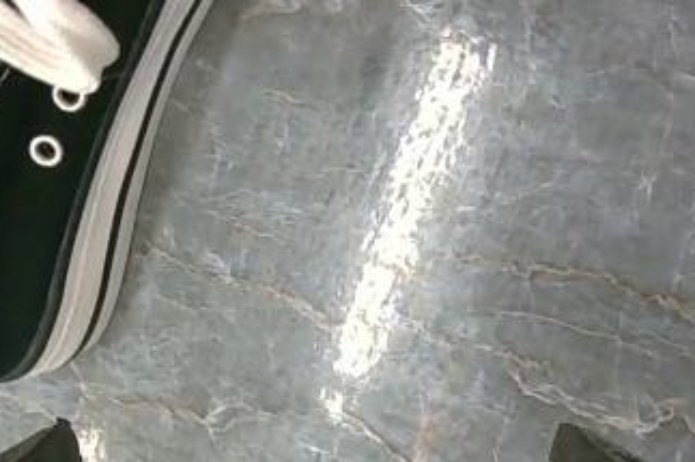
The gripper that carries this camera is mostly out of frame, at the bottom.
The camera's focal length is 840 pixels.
The shoe located at [44, 24] lies ahead of the gripper tips, along the gripper axis, by 9.0 centimetres.
Measured sideways from the fingers, the position of the shoe located at [44, 24] is 5.9 centimetres left.
